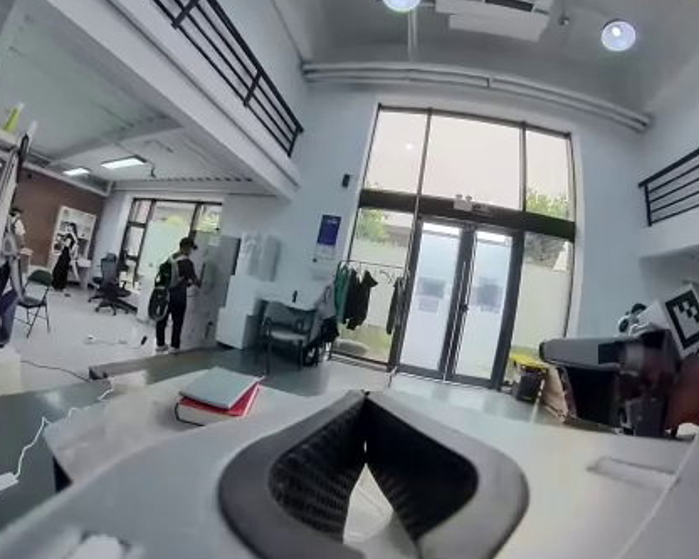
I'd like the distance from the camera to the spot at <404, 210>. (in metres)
around 3.76 meters

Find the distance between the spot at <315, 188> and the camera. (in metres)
around 3.84 meters

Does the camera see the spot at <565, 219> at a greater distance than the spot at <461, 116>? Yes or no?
no

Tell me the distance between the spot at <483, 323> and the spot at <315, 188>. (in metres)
around 3.32 meters

